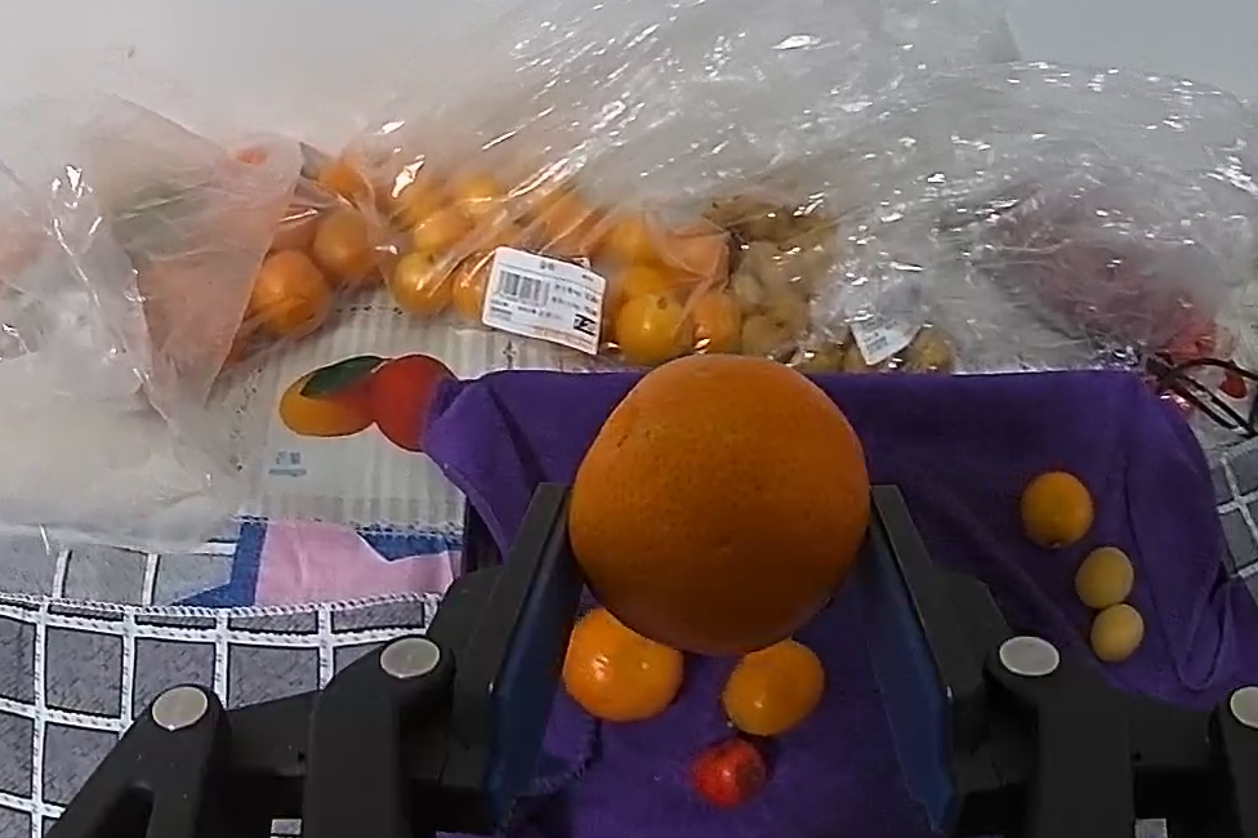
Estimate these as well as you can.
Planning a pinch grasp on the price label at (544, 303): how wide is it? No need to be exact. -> 4 centimetres
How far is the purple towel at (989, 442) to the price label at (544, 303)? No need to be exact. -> 21 centimetres
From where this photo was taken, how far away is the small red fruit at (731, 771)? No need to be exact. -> 23 centimetres
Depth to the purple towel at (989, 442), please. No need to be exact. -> 35 centimetres
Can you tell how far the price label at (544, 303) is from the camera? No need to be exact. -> 35 centimetres
